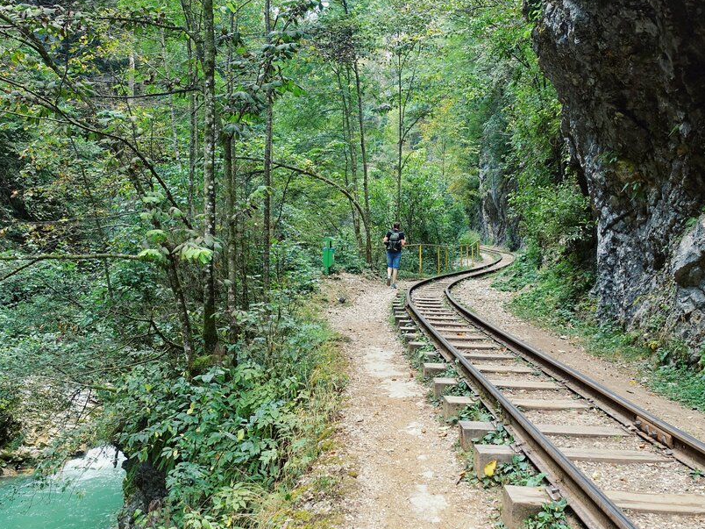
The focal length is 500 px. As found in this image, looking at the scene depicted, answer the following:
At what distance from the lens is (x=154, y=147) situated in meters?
8.77

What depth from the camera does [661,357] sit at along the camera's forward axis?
26.0ft

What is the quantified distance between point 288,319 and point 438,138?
110 ft

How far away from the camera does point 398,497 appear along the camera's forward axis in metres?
4.29

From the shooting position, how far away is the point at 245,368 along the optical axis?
6.29 meters

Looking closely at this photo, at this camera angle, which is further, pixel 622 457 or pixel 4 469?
pixel 4 469

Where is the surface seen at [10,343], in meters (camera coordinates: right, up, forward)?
(-5.77, -1.34, 8.20)

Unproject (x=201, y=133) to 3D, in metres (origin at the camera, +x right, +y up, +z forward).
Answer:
(-3.29, 2.81, 10.85)

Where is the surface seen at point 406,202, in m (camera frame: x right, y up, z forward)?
(2.69, 3.09, 25.36)

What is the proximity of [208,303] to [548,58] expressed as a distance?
335 inches

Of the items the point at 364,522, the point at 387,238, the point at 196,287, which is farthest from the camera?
the point at 387,238

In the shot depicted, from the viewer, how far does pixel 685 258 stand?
7893mm

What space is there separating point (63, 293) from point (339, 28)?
13.0 metres

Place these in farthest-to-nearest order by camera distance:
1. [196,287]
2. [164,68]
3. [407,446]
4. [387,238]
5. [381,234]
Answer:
[381,234]
[387,238]
[164,68]
[196,287]
[407,446]

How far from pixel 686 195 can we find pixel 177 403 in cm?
856

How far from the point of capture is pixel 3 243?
13.1 m

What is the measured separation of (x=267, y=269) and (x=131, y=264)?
2252mm

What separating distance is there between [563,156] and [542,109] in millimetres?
1448

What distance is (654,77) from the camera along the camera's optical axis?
8.51 metres

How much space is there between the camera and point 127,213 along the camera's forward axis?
24.9 feet

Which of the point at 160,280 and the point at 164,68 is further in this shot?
the point at 164,68

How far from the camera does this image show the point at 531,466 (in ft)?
14.3

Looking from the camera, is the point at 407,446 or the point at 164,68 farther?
the point at 164,68
